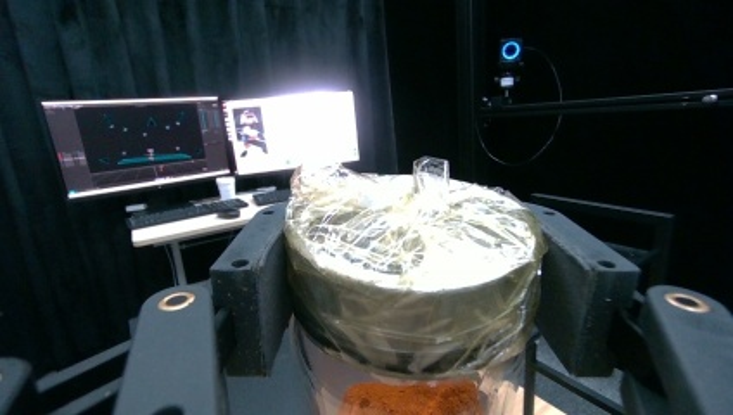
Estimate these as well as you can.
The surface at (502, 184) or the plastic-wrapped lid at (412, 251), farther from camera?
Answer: The surface at (502, 184)
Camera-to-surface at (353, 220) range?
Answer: ~3.3 inches
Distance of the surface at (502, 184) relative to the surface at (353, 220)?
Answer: ~56.7 inches
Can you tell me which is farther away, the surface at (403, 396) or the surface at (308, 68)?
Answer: The surface at (308, 68)
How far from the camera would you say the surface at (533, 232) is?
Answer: ~3.2 inches
